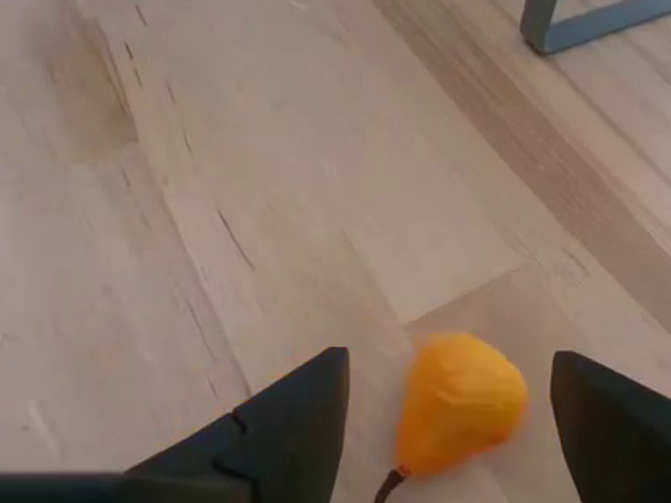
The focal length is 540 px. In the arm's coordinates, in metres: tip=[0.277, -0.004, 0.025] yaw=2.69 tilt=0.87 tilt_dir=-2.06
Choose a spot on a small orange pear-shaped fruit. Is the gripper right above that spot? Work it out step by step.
Small orange pear-shaped fruit: at (467, 390)
Spot straight below the gripper: (455, 385)
Gap right in the picture ≈ 0.003 m
Gap up in the picture ≈ -0.001 m
Picture right, in the arm's axes = (cos(yaw), sin(yaw)) = (cos(2.69), sin(2.69)) = (-0.900, 0.436)
Picture up, in the arm's axes = (-sin(yaw), cos(yaw)) = (-0.436, -0.900)
Move = gap right × picture right + gap up × picture up = 0.003 × (-0.900, 0.436) + (-0.001) × (-0.436, -0.900) = (-0.002, 0.002) m
Target = tip + move = (0.277, -0.004) + (-0.002, 0.002) = (0.275, -0.002) m
Length of the move = √((-0.002)² + 0.002²) = 0.003 m
Lined up (within 0.02 m)? 0.003 < 0.02, so yes
